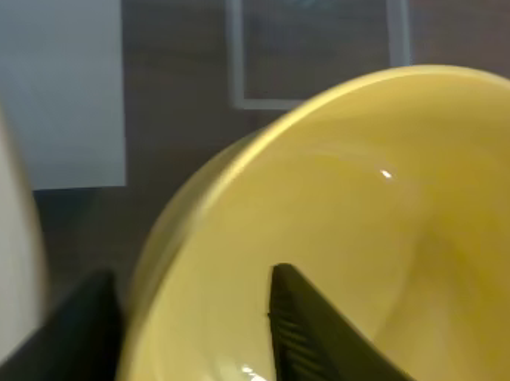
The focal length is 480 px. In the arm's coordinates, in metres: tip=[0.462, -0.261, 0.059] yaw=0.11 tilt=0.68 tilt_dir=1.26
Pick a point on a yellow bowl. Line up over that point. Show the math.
Yellow bowl: at (433, 194)
Going straight down, the gripper lands at: (135, 254)
Offset right in the picture ≈ 0.069 m
Offset up in the picture ≈ 0.020 m
Picture right, in the arm's axes = (cos(yaw), sin(yaw)) = (cos(0.11), sin(0.11)) = (0.994, 0.110)
Picture up, in the arm's axes = (-sin(yaw), cos(yaw)) = (-0.110, 0.994)
Move = offset right × picture right + offset up × picture up = 0.069 × (0.994, 0.110) + 0.020 × (-0.110, 0.994) = (0.066, 0.027) m
Target = tip + move = (0.462, -0.261) + (0.066, 0.027) = (0.528, -0.234) m
Distance to move = √(0.066² + 0.027²) = 0.071 m
Already lined up (within 0.02 m)? 0.071 ≥ 0.02, so no
